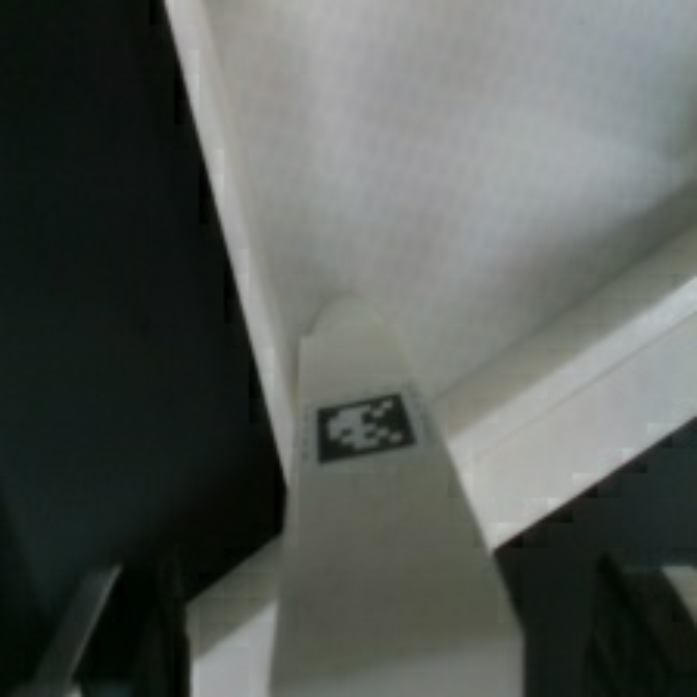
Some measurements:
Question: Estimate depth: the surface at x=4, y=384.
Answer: 184 millimeters.

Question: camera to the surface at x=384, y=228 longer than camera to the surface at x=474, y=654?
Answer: Yes.

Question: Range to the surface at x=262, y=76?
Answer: 172 millimeters.

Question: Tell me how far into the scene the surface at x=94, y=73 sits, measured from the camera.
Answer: 171 millimeters.

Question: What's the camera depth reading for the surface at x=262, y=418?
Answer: 191 millimeters.

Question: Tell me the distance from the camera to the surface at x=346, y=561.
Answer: 85 millimeters.

